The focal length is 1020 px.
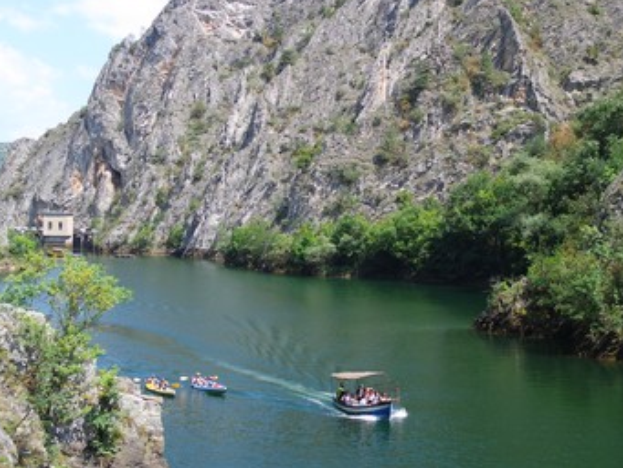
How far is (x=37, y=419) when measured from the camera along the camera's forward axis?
3297 centimetres

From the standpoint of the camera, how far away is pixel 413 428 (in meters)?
47.8

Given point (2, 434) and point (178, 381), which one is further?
point (178, 381)

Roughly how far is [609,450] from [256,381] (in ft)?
75.6

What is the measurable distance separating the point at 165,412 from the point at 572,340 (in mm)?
31489

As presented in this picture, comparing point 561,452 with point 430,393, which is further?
point 430,393

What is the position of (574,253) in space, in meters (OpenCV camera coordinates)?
(20.40, 1.49, 77.92)

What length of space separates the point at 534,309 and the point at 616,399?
2194cm

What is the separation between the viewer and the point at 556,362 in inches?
2539

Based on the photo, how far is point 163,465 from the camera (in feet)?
119

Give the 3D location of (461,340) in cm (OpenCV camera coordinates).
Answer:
(1091, 778, 7366)

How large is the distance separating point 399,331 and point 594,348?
55.6 feet

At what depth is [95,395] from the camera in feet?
115

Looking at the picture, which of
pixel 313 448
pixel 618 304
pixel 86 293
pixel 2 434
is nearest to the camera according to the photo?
pixel 2 434

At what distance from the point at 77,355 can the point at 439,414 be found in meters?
22.1

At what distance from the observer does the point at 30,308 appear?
37608mm

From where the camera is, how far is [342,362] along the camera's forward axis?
211ft

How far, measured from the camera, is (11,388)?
3324cm

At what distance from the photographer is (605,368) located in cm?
6226

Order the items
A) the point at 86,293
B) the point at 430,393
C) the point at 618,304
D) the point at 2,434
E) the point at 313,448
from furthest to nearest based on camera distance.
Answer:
the point at 618,304 > the point at 430,393 > the point at 313,448 > the point at 86,293 > the point at 2,434

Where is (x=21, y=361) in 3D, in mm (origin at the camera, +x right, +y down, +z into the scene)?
(-9502, 4162, 34072)

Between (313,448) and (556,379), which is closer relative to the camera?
(313,448)

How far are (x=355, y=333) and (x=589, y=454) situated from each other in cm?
3625
